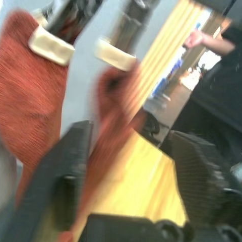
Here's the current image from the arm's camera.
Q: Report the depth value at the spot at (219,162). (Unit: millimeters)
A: The spot at (219,162) sits about 73 mm away.
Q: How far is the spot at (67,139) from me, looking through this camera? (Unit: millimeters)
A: Maybe 80 mm.
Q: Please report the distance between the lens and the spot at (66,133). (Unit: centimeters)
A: The depth is 8.4 cm.
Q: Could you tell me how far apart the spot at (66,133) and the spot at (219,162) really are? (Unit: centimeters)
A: Approximately 6.1 cm.
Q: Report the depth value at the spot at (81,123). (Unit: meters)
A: I'd say 0.093 m.
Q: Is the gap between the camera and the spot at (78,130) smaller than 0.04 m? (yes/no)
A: No.
